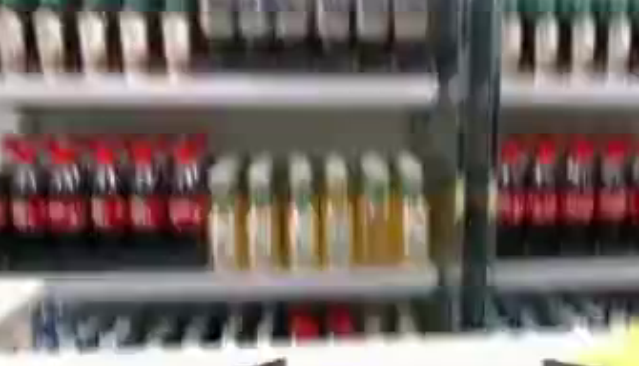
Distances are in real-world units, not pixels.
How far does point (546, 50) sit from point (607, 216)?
1.157 feet

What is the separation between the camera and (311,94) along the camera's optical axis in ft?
3.837

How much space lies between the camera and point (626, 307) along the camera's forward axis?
1.364 metres

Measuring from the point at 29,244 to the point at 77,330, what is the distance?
0.204 metres

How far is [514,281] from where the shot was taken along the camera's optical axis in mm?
1189

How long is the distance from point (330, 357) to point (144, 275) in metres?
0.630

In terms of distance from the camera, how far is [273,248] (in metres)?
1.214

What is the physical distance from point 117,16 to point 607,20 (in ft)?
3.077

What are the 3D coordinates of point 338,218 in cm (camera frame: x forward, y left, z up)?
(120.9, -3.9, -6.8)

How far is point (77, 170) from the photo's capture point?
3.946 ft

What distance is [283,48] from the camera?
1.225 m

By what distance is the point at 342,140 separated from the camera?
1486 mm

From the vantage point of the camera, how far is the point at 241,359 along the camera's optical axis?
66.4cm

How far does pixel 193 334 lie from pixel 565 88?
2.905ft

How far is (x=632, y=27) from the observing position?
1219 mm

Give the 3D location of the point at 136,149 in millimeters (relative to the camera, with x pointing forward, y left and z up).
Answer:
(1257, 348, 62)

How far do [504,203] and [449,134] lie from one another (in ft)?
0.632

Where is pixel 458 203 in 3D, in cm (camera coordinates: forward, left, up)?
(110.2, -24.9, -3.6)
